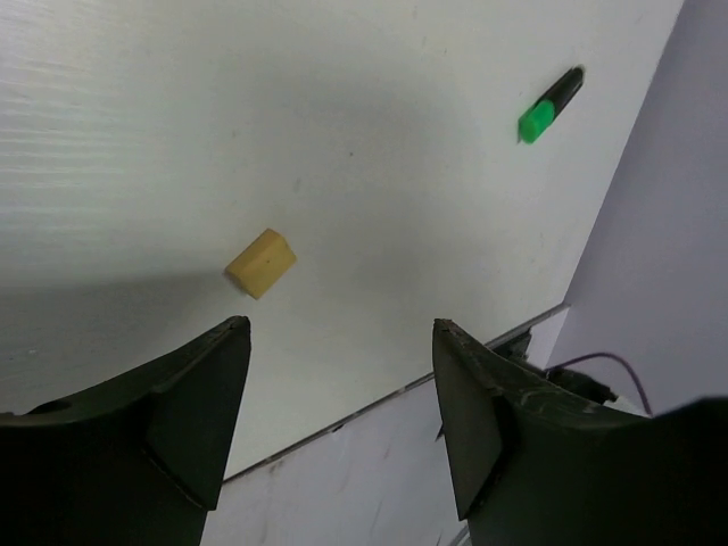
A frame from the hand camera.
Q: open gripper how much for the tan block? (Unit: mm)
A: 23
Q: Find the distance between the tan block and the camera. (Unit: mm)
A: 235
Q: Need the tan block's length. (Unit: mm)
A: 33
